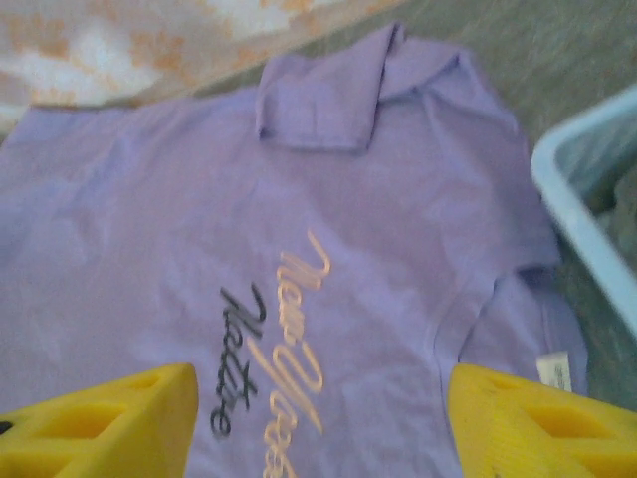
Closer to the jaws, the collar @ <327, 96> or is it the logo @ <289, 349>? Reply in plain English. Answer: Of the collar @ <327, 96> and the logo @ <289, 349>, the one closer to the gripper's fingertips is the logo.
